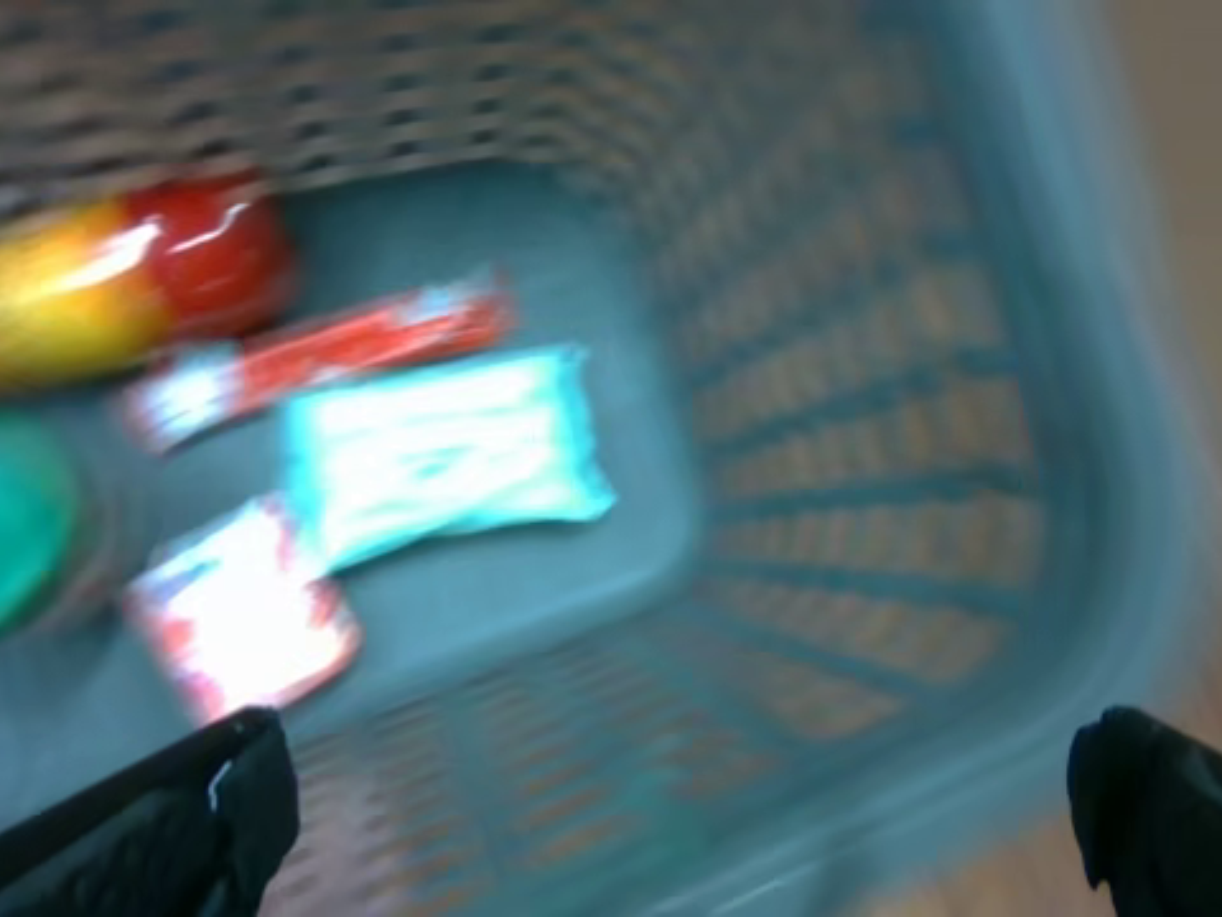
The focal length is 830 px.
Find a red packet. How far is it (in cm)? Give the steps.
Pixel: (238, 610)
Opposite edges: (191, 535), (296, 700)
Size in pixels = √((296 − 191)² + (700 − 535)²) = 196 px
Actual size ≈ 8.1 cm
Distance from the camera = focal length × actual size / size in pixels = 830 × 8.1 / 196 = 34.3 cm
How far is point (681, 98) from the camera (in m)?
0.330
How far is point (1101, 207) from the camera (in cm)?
20.4
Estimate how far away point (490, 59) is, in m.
0.331
